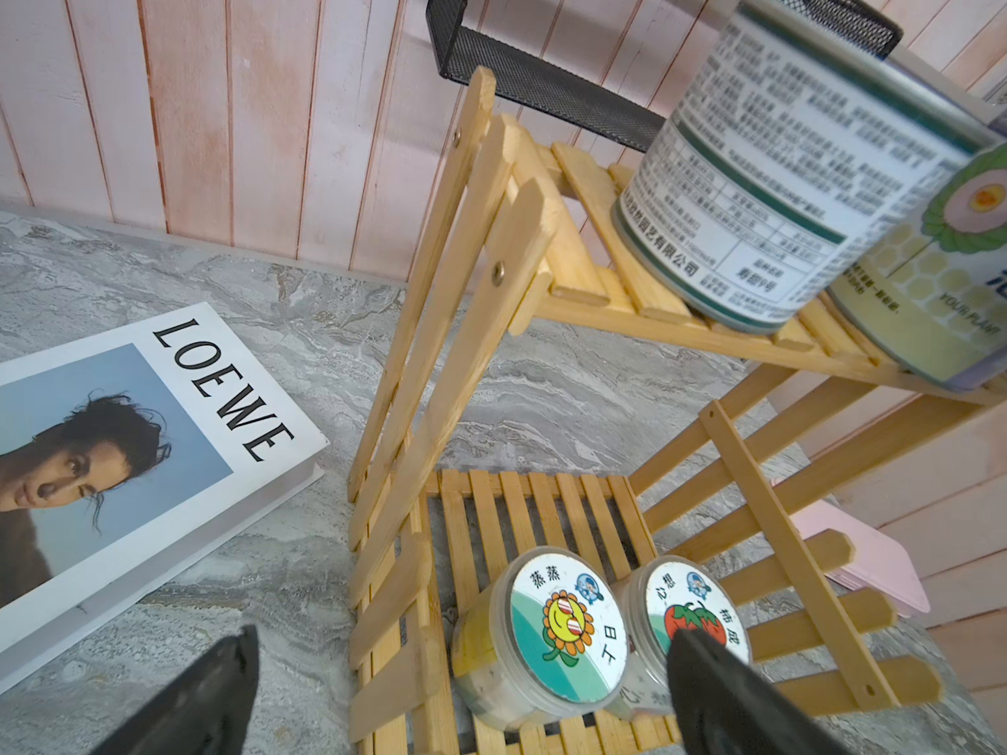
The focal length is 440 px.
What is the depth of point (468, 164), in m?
0.17
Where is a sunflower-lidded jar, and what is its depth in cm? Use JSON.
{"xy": [540, 648], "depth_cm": 23.1}
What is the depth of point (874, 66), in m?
0.10
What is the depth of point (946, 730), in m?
0.44
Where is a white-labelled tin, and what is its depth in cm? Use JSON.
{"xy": [801, 147], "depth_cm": 10.8}
